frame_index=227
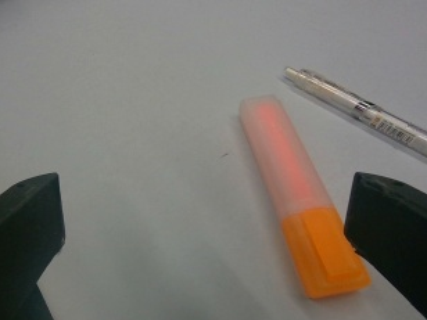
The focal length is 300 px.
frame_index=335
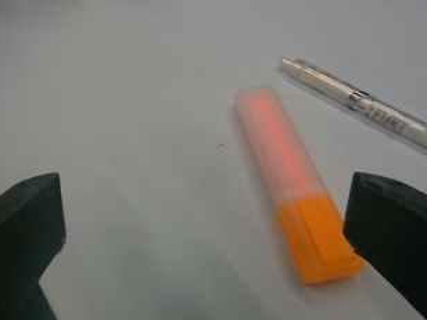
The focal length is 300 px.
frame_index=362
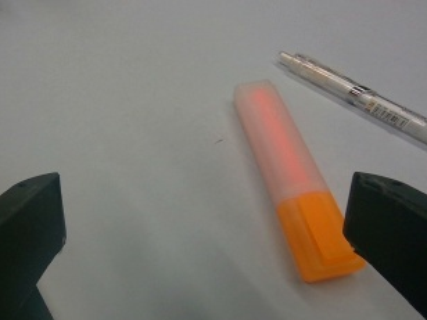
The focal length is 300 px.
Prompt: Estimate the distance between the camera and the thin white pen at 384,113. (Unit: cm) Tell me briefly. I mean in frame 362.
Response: Estimated at 17.8 centimeters.

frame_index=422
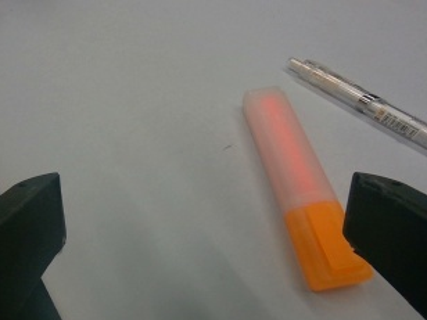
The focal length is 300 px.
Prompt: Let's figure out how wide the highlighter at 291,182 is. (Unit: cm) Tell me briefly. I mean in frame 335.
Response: Somewhere near 2.7 centimeters.

